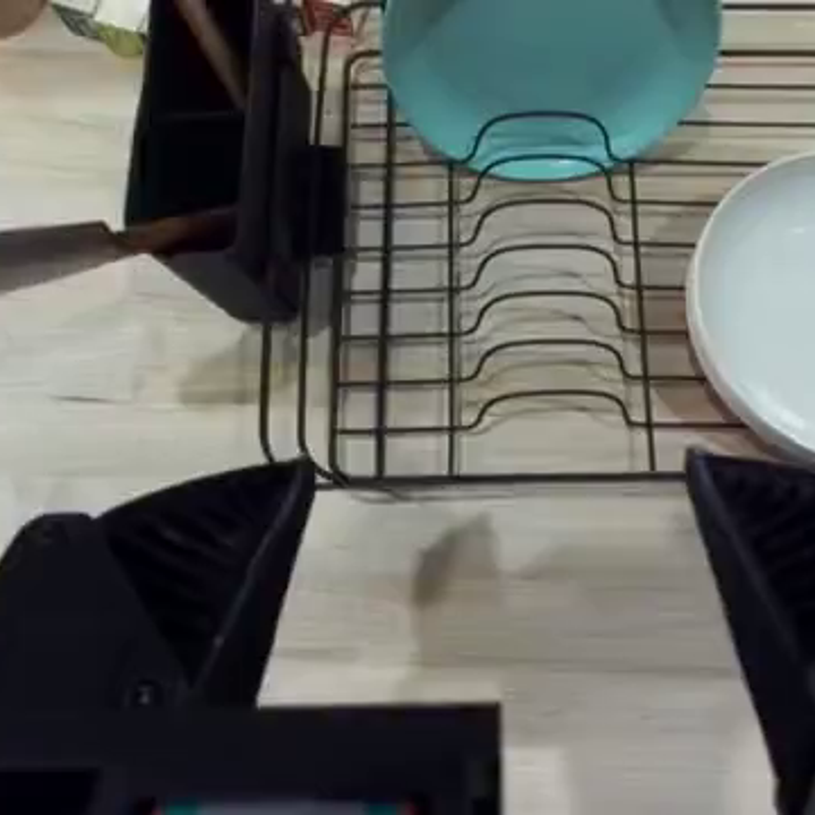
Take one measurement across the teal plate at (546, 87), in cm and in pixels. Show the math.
True size ≈ 17.0 cm
Edge pixels: (392, 90), (700, 90)
Size in the image = 700 − 392 = 308 px
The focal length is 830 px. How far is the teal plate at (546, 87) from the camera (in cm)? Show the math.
Distance from the camera = focal length × true size / size in the image = 830 × 17.0 / 308 = 45.8 cm
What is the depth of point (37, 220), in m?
0.50
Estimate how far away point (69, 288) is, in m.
0.49
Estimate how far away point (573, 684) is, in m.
0.44
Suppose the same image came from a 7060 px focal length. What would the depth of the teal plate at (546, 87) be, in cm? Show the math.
Distance from the camera = focal length × true size / size in the image = 7060 × 17.0 / 308 = 389.7 cm
